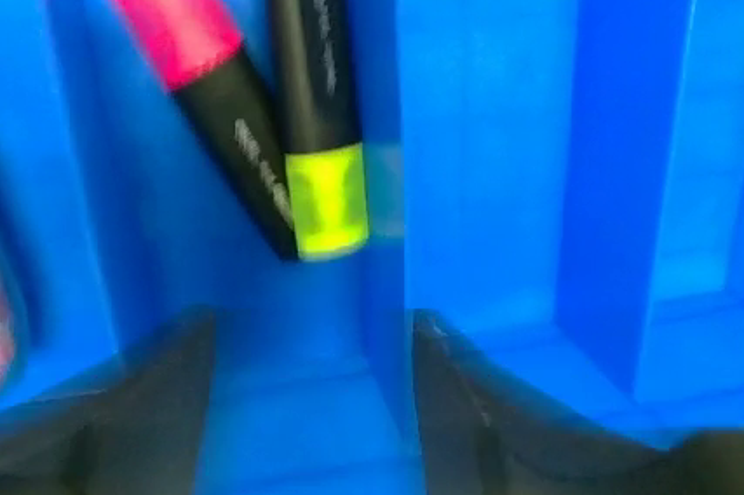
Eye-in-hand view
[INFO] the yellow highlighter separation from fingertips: 3 in
